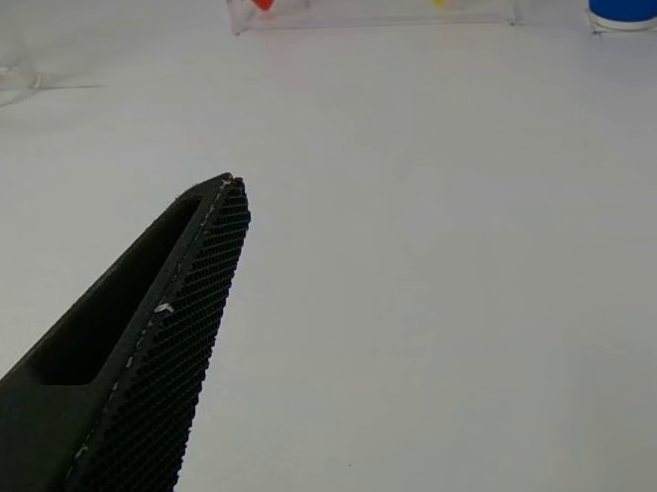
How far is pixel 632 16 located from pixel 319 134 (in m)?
0.270

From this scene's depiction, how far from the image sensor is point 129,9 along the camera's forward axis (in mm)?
624

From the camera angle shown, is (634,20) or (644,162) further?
(634,20)

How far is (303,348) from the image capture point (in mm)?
281

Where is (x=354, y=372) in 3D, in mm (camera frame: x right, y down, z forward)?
(11, 51, 268)

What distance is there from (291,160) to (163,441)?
311mm

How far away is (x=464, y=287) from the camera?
293 mm

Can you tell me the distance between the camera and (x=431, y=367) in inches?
10.34

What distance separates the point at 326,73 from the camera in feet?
1.559

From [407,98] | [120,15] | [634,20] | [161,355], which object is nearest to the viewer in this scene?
[161,355]

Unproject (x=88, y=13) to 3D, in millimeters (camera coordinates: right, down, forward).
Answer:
(-216, -214, 625)

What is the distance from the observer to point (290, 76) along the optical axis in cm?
47.9

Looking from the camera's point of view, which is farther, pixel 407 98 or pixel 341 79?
pixel 341 79

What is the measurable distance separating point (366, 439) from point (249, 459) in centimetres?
4.3

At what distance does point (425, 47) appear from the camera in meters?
0.493

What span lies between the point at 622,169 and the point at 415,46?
0.213m

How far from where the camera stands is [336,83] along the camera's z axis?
0.462 m

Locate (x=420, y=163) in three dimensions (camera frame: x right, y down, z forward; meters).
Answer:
(0.054, -0.048, 0.374)

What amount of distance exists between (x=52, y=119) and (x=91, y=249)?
0.529 ft

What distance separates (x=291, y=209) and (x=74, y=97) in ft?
0.741

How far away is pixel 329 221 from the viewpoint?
0.345 metres

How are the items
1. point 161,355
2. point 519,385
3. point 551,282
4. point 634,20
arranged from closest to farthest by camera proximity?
point 161,355
point 519,385
point 551,282
point 634,20

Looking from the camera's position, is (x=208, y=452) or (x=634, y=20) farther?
(x=634, y=20)
